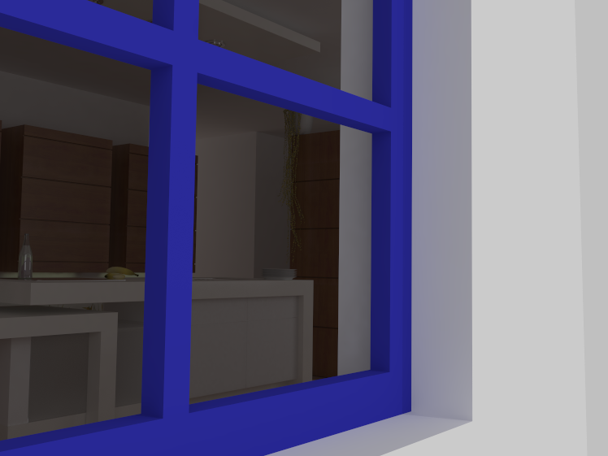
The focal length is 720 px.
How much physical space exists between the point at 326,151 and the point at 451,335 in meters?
5.06

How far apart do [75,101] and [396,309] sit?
20.3 feet

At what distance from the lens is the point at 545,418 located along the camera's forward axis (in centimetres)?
113

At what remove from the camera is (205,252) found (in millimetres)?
9073

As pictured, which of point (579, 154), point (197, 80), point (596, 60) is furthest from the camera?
point (596, 60)

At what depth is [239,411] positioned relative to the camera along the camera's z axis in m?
0.69

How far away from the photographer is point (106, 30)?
568mm

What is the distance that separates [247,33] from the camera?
14.9 feet

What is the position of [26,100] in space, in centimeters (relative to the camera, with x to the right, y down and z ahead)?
(-242, -111, 615)

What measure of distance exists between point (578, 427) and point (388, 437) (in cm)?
59

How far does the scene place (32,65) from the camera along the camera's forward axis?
5.78 meters

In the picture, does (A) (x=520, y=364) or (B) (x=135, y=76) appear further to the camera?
(B) (x=135, y=76)

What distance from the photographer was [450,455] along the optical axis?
0.86 metres

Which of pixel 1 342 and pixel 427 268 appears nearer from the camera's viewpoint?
pixel 427 268

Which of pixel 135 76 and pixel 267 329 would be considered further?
pixel 135 76

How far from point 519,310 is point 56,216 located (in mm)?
5463

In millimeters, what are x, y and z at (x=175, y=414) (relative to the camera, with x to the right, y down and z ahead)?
(-112, 161, 622)

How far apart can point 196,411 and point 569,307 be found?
0.80 m

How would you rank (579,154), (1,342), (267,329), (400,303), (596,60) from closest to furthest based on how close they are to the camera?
(400,303), (579,154), (596,60), (1,342), (267,329)

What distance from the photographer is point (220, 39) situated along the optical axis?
4.66 metres

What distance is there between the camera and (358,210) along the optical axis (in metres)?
1.02

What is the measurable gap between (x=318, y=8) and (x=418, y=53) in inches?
145

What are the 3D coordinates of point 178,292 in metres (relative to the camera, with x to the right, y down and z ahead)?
(-0.11, 0.06, 0.63)
